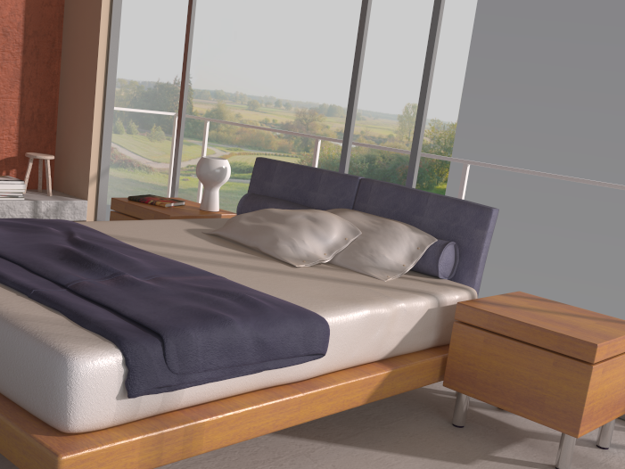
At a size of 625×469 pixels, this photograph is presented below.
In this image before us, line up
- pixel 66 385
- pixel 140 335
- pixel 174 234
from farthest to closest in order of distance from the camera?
1. pixel 174 234
2. pixel 140 335
3. pixel 66 385

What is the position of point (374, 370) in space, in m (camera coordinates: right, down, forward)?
(0.25, 0.55, 3.17)

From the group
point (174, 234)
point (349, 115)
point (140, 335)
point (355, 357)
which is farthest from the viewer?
point (349, 115)

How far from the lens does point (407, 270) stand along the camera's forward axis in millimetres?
3768

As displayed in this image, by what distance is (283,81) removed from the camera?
928 inches

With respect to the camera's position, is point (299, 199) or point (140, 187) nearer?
point (299, 199)

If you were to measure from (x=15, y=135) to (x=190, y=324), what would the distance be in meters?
4.97

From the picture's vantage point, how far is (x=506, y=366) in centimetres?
328

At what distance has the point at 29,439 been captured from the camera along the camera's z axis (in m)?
2.19

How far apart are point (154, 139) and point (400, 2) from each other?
8281mm

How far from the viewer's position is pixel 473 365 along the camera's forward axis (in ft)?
11.1

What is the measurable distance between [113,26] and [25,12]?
30.2 inches

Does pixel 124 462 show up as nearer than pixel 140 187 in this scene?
Yes

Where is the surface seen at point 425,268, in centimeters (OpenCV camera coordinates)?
(55, 17, 387)

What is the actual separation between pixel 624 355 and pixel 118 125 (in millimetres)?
21351

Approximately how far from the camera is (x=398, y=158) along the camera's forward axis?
2447 cm

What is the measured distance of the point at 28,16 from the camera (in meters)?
6.69

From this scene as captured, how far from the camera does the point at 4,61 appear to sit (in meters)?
6.61

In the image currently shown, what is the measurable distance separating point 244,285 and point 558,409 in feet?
4.39

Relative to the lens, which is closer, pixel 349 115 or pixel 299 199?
pixel 299 199

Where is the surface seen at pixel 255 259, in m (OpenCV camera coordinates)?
(-0.27, 0.12, 3.73)

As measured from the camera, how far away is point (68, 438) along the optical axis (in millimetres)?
2207

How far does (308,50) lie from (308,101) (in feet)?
4.79
